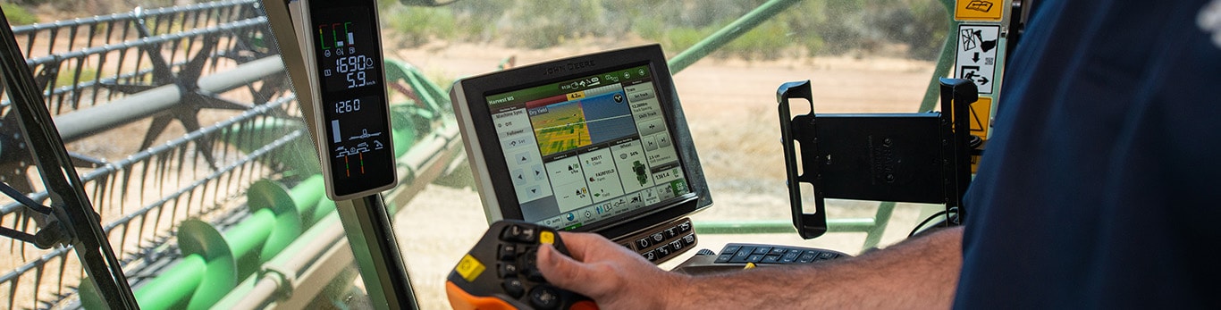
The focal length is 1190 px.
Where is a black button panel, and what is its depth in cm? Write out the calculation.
Location: (773, 254)
Endpoints: (717, 254), (847, 255)
Span in pixels = √((847 − 717)² + (255 − 254)²) = 130 px
Actual span ≈ 15.2 cm
Depth = focal length × actual span ÷ span in pixels = 1190 × 15.2 ÷ 130 = 139.1 cm
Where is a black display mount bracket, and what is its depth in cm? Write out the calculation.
Location: (877, 154)
Endpoints: (784, 162), (970, 146)
Span in pixels = √((970 − 784)² + (162 − 146)²) = 187 px
Actual span ≈ 21.8 cm
Depth = focal length × actual span ÷ span in pixels = 1190 × 21.8 ÷ 187 = 138.7 cm
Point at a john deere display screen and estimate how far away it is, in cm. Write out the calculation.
Location: (584, 142)
Endpoints: (467, 134), (691, 149)
Span in pixels = √((691 − 467)² + (149 − 134)²) = 225 px
Actual span ≈ 25.2 cm
Depth = focal length × actual span ÷ span in pixels = 1190 × 25.2 ÷ 225 = 133.3 cm
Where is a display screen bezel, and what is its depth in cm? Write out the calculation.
Location: (571, 72)
Endpoints: (457, 106), (696, 157)
Span in pixels = √((696 − 457)² + (157 − 106)²) = 244 px
Actual span ≈ 27.4 cm
Depth = focal length × actual span ÷ span in pixels = 1190 × 27.4 ÷ 244 = 133.6 cm
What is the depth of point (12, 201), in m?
1.15
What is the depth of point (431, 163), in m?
1.88
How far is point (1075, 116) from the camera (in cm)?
73.6
